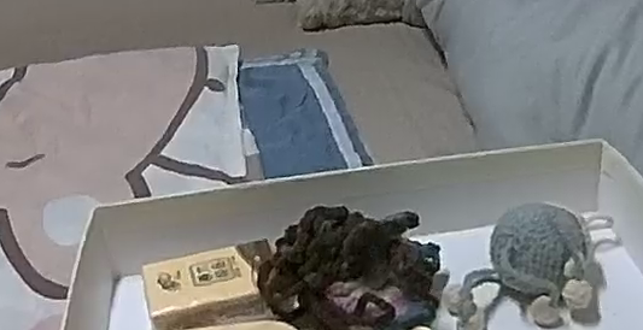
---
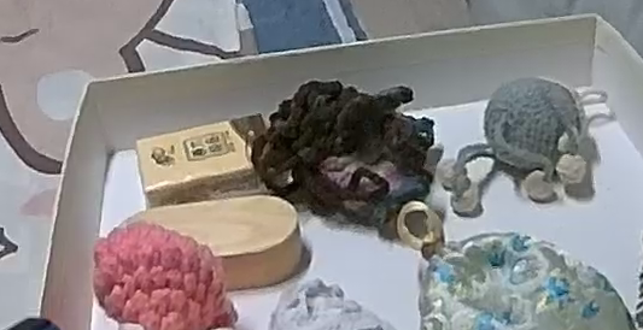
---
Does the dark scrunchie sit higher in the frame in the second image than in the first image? Yes
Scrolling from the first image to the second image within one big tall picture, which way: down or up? Down
